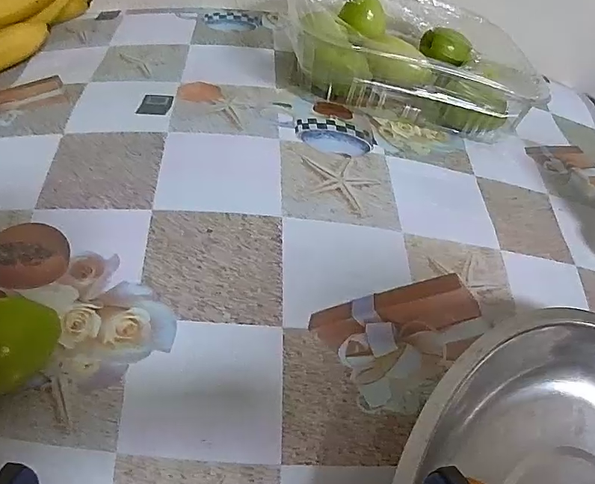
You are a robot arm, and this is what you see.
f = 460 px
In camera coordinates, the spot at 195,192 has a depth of 236 mm.
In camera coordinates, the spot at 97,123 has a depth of 261 mm.
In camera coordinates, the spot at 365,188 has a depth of 260 mm.
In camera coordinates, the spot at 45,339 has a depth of 158 mm.
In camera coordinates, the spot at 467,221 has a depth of 263 mm.
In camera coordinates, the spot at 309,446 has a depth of 170 mm.
